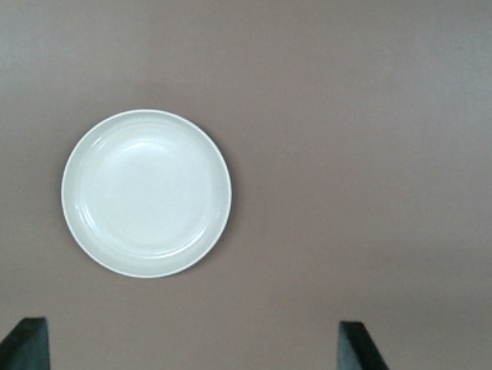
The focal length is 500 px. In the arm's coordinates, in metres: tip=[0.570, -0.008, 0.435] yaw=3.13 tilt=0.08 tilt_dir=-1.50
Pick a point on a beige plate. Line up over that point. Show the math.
Beige plate: pixel (148, 194)
Where the gripper would land: (220, 191)
Error right in the picture ≈ -0.088 m
Error up in the picture ≈ -0.005 m
Picture right, in the arm's axes = (cos(yaw), sin(yaw)) = (cos(3.13), sin(3.13)) = (-1.000, 0.012)
Picture up, in the arm's axes = (-sin(yaw), cos(yaw)) = (-0.012, -1.000)
Move = error right × picture right + error up × picture up = -0.088 × (-1.000, 0.012) + (-0.005) × (-0.012, -1.000) = (0.088, 0.004) m
Target = tip + move = (0.570, -0.008) + (0.088, 0.004) = (0.658, -0.004) m
Length of the move = √(0.088² + 0.004²) = 0.088 m
Lined up before the move (within 0.02 m)? 0.088 ≥ 0.02, so no
